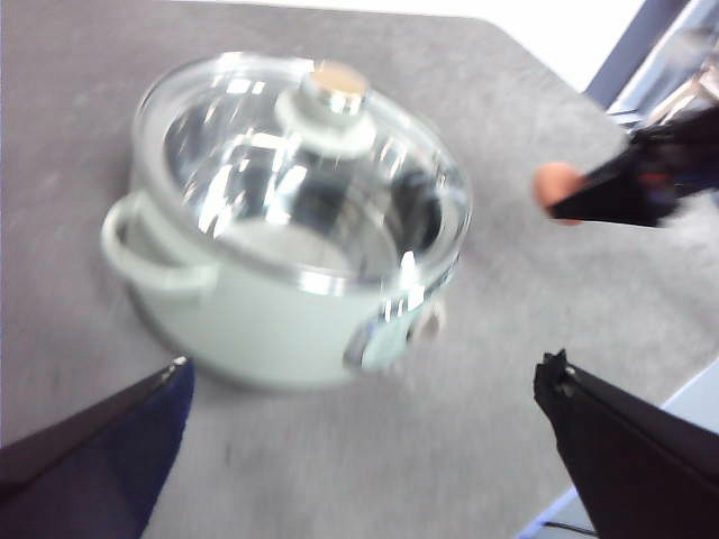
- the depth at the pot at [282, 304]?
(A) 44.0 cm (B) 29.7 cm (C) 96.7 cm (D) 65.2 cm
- (B)
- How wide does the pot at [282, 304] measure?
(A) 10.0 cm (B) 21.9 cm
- (B)
